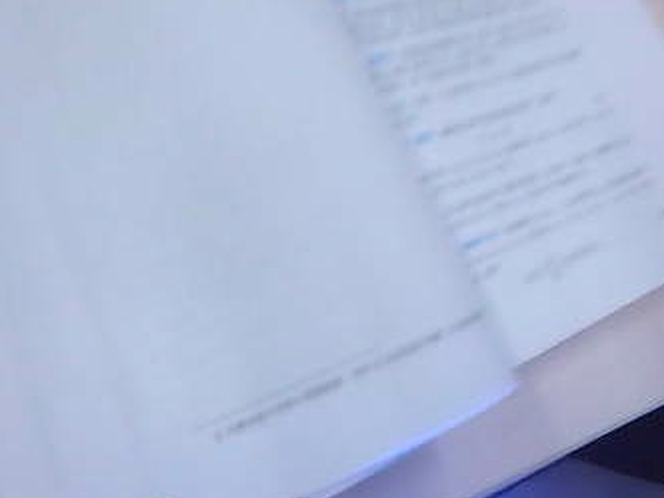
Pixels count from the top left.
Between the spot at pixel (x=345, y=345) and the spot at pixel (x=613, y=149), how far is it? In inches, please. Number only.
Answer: 7.1
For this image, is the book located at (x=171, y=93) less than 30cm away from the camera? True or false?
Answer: True.
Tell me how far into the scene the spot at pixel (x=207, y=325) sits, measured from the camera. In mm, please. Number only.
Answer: 226
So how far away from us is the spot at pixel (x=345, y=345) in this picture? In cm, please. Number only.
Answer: 23.3
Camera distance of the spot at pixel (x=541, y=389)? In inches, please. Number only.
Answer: 12.8
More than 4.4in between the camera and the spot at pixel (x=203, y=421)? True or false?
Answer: True.
